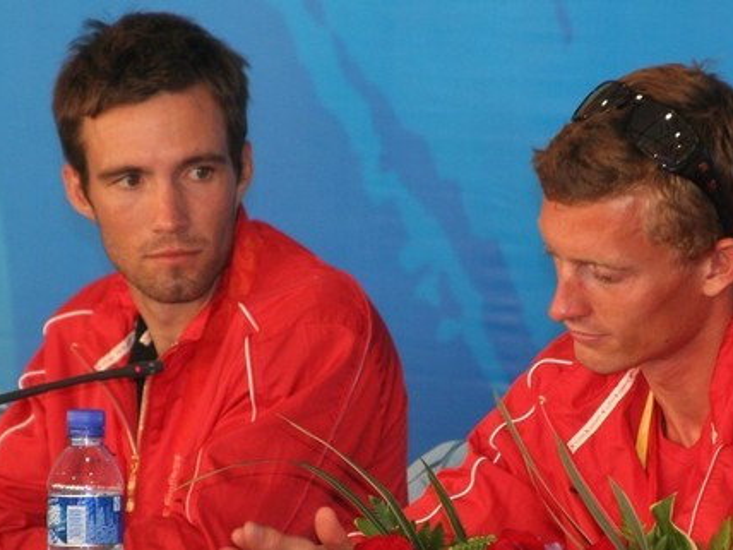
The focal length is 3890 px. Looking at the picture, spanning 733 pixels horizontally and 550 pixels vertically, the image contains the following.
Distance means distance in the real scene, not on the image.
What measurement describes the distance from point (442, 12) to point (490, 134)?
9.6 inches

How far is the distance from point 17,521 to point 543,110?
1486 mm

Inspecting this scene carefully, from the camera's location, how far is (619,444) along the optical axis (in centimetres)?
503

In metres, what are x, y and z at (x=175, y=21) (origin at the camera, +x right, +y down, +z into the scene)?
(-0.30, -0.40, 6.16)

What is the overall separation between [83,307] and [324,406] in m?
0.81

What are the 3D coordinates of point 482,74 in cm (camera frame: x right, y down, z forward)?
(20, -35, 679)

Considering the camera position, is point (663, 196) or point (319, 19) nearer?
point (663, 196)

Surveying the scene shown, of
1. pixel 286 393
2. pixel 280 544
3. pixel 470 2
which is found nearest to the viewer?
pixel 280 544

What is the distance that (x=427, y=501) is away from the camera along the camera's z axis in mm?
4887

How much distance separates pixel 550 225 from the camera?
4744 millimetres

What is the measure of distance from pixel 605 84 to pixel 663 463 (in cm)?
52

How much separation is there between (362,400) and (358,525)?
2036 mm

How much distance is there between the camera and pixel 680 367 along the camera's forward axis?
4929 mm

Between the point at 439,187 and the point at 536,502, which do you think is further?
the point at 439,187

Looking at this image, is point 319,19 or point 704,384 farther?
point 319,19

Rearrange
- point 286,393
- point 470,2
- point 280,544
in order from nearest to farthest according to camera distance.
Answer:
point 280,544
point 286,393
point 470,2

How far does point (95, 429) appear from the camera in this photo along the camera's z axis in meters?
4.79

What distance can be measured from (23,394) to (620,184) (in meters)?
0.75

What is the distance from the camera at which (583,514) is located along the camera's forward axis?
506 cm

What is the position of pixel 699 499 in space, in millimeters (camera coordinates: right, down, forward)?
(367, 247, 4295)

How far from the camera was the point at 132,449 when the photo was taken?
5935 mm

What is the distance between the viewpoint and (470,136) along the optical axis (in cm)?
679

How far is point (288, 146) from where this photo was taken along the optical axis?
7.16 meters
